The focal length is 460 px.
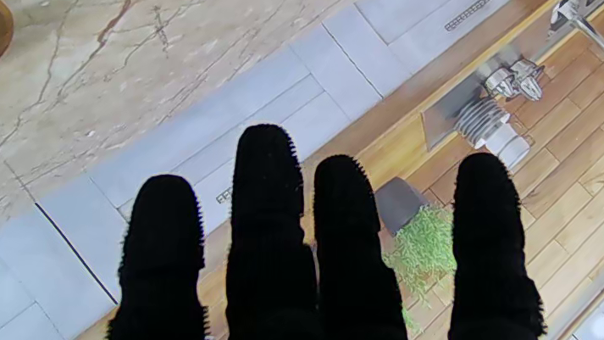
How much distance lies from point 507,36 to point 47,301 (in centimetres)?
57.9

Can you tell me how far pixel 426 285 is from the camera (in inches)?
19.51

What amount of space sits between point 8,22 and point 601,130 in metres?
0.59

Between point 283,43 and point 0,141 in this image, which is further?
point 283,43

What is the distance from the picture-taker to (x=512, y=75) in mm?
544

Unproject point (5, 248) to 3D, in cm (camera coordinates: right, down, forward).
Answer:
(-27.0, 7.1, 46.8)

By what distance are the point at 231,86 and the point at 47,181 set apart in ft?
0.64

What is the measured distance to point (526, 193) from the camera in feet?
1.69

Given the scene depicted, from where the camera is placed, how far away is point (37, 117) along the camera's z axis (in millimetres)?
310

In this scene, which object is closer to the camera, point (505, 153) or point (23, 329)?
point (23, 329)

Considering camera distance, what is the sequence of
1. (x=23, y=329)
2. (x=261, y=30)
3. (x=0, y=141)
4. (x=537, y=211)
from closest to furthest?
(x=0, y=141), (x=261, y=30), (x=23, y=329), (x=537, y=211)

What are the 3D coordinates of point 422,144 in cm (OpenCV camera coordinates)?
(14.2, -3.0, 52.8)

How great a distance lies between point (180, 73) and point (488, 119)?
13.77 inches

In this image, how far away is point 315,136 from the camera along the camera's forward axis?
523 mm

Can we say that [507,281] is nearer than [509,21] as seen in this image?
Yes

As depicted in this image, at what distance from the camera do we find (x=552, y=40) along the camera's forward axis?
0.56 meters

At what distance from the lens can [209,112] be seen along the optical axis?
515 millimetres

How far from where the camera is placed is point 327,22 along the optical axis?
1.790 ft

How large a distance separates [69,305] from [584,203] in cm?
55.5

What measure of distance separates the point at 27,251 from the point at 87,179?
8.1cm

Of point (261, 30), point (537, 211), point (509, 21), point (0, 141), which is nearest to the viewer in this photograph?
point (0, 141)

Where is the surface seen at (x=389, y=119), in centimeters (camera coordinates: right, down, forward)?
(10.3, -5.9, 53.1)

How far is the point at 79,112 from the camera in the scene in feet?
1.13
